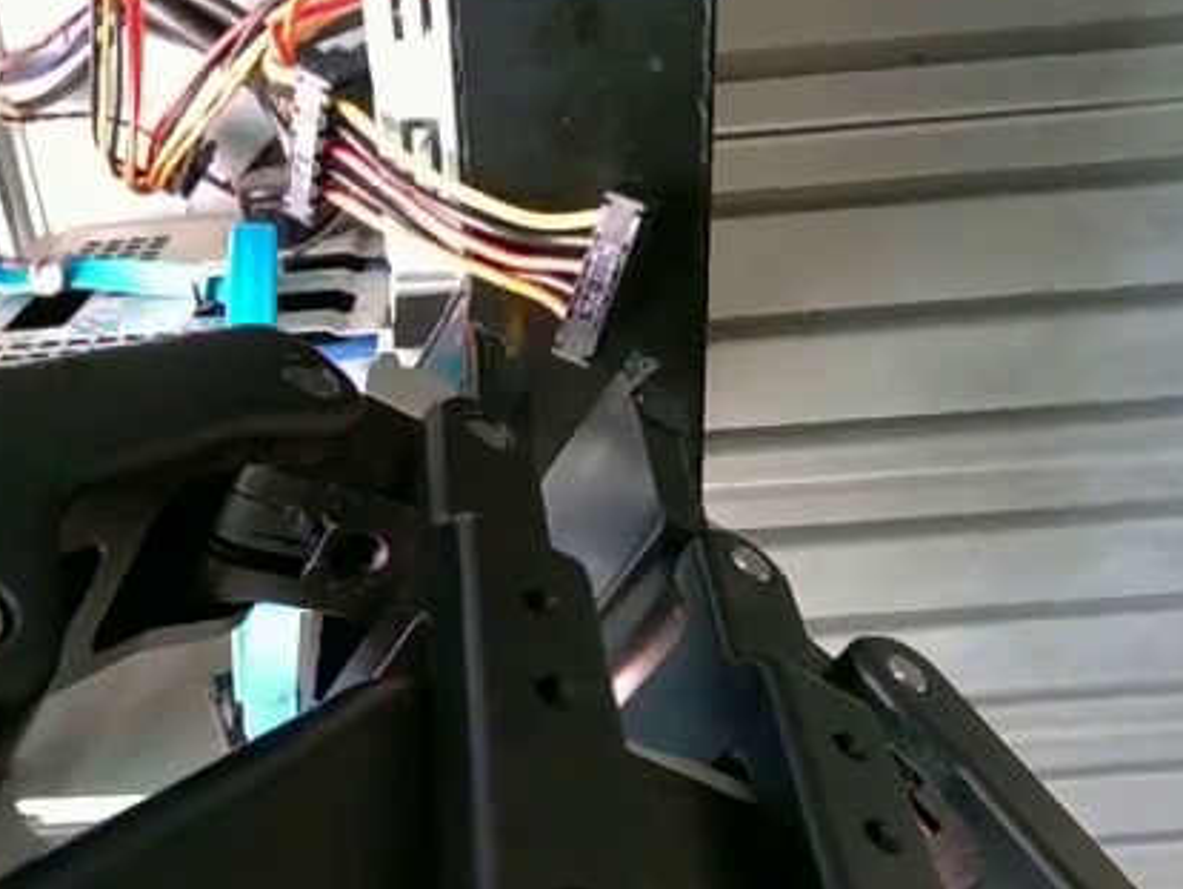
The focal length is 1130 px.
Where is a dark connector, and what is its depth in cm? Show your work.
Pixel: (598, 270)
Endpoints: (570, 361), (628, 197)
Size in pixels = √((628 − 570)² + (361 − 197)²) = 174 px
Physical size ≈ 2.7 cm
Distance from the camera = focal length × physical size ÷ size in pixels = 1130 × 2.7 ÷ 174 = 17.5 cm
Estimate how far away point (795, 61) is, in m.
0.33
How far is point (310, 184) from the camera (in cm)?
17.2
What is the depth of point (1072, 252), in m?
0.36
